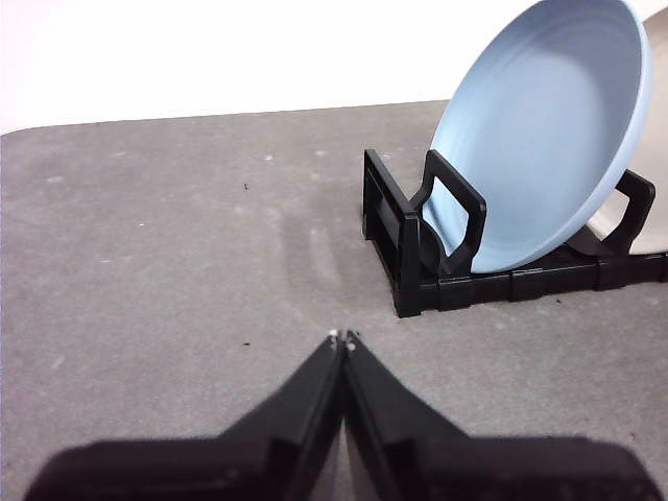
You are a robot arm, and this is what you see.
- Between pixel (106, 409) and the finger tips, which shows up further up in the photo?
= the finger tips
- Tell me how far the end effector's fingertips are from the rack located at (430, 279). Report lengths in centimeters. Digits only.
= 20.2
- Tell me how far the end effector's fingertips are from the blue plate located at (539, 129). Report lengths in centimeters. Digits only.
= 27.8
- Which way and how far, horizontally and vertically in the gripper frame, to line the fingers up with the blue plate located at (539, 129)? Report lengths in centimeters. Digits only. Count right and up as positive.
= 14.2, 3.4
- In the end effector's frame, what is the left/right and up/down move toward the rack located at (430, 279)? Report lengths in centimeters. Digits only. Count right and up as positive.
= 6.1, -6.0
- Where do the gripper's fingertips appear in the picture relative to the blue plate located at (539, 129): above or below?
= below
